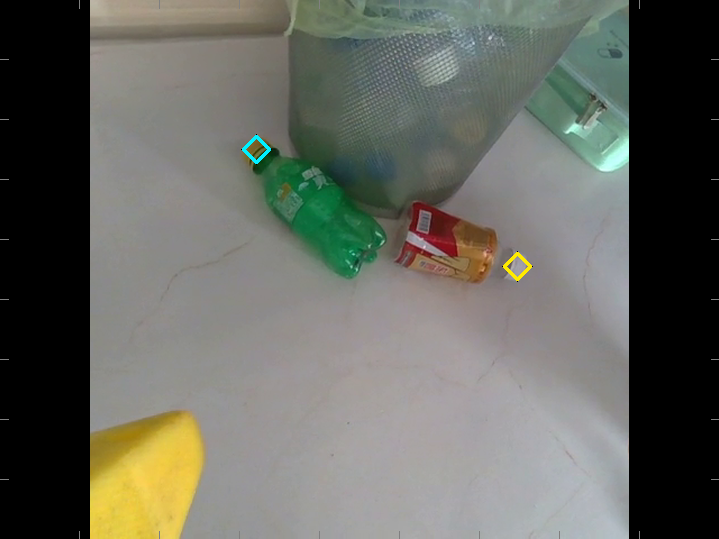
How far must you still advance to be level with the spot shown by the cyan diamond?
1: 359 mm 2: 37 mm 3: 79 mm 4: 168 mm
1
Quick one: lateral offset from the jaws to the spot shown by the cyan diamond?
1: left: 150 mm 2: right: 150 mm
1
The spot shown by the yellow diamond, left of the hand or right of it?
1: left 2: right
2
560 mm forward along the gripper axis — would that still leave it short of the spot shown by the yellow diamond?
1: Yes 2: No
2
